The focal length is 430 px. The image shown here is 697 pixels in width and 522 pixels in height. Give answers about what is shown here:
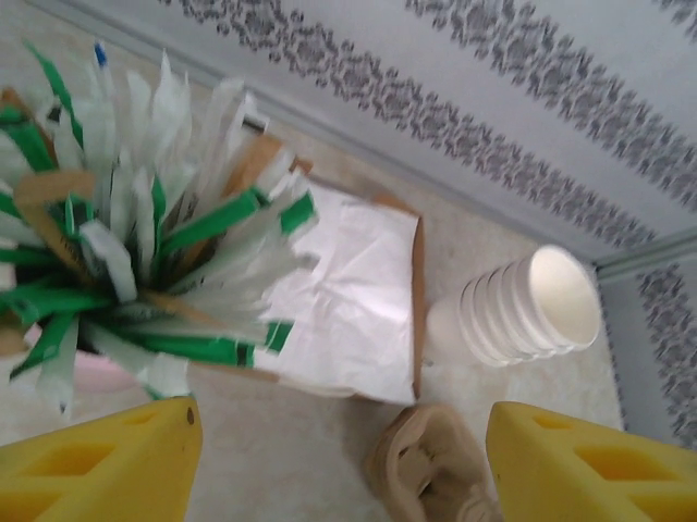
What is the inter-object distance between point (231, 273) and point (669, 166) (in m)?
0.64

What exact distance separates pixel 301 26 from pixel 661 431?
0.80 m

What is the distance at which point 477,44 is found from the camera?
0.44m

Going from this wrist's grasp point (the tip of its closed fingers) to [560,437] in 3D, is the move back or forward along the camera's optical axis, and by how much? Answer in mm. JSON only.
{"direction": "back", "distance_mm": 21}

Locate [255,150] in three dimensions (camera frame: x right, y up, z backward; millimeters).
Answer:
(-40, 53, -200)

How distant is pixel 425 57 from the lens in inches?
18.12

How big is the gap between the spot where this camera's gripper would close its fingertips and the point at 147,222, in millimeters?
123

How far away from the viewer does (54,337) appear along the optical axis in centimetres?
14.8

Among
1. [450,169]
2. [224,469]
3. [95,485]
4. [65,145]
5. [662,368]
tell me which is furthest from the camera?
[662,368]

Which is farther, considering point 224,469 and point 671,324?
point 671,324

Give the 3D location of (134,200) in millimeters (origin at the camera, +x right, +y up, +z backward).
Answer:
(-81, 25, -167)

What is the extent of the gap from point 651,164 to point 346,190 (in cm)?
42.8

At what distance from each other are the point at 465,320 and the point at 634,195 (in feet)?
1.47

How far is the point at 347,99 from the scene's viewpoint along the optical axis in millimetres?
518

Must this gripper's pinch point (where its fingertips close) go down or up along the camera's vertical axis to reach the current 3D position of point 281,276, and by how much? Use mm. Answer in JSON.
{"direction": "up", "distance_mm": 29}

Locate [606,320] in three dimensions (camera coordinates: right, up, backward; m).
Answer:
(0.507, -0.107, -0.812)

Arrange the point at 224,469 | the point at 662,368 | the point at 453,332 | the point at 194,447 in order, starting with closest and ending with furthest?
the point at 194,447
the point at 224,469
the point at 453,332
the point at 662,368

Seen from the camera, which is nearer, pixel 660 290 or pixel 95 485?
pixel 95 485

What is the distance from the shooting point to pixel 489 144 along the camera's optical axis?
57.1cm

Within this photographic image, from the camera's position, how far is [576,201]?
0.67 m

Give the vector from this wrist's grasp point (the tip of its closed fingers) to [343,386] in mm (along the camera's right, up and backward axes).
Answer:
(1, -68, -266)

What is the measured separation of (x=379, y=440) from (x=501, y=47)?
1.345 feet

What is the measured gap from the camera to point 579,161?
0.59 m

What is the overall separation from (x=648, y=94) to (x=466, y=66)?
0.21 meters

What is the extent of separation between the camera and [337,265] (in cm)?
42.3

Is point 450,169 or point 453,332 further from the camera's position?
point 450,169

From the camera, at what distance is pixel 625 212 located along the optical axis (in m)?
0.68
